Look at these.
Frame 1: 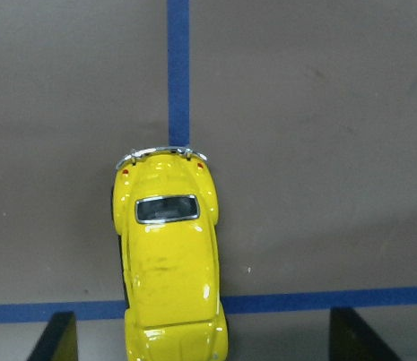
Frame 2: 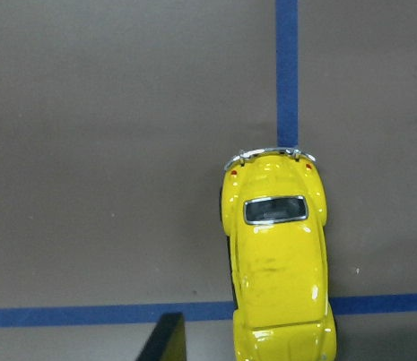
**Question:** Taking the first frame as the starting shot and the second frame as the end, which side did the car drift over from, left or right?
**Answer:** Left.

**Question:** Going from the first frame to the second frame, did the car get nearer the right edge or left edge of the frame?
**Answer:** Right edge.

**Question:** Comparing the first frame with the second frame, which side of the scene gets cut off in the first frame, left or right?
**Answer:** Left.

